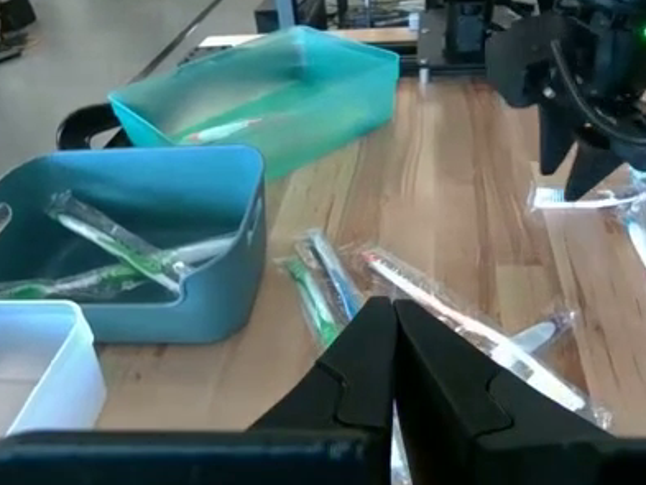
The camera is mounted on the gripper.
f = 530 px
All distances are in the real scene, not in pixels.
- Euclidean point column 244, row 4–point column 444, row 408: 436.3 cm
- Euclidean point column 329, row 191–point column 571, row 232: 20.8 cm
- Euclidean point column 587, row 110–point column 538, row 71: 3.9 cm
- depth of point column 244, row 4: 399.1 cm
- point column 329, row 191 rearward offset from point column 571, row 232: 8.3 cm
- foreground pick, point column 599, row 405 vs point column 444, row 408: Point column 444, row 408
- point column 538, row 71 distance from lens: 32.4 cm
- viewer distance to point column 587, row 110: 31.2 cm
